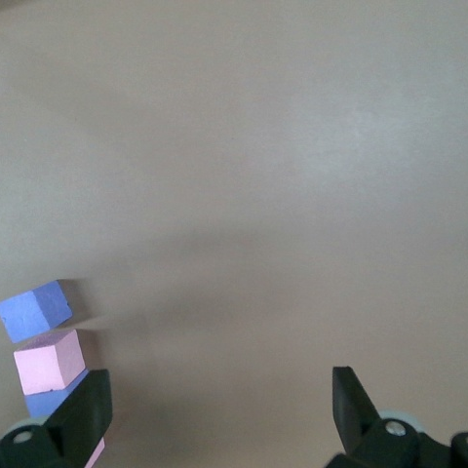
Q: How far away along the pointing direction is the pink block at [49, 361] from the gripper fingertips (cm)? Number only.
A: 31.5
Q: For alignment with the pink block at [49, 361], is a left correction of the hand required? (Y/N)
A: Y
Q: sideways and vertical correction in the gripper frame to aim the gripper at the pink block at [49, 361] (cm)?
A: 24.7 left, 14.2 down
